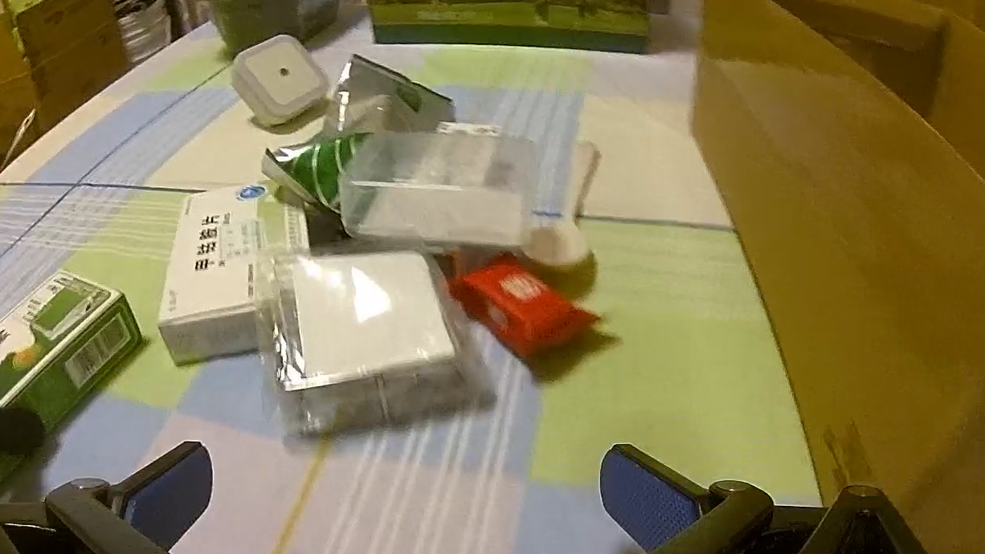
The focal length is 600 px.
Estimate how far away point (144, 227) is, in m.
0.354
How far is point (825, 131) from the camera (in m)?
0.173
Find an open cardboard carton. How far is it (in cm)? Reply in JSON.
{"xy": [890, 200], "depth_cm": 13.3}
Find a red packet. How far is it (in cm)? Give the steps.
Position in the image: (521, 304)
Edges: (466, 272), (568, 345)
Size in the image = sqrt((568 - 466)**2 + (345 - 272)**2) = 125 px
Real size ~ 5.3 cm
Distance from the camera = focal length * real size / size in the image = 600 * 5.3 / 125 = 25.4 cm
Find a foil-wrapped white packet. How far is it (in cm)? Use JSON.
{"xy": [364, 340], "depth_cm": 21.4}
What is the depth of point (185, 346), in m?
0.251
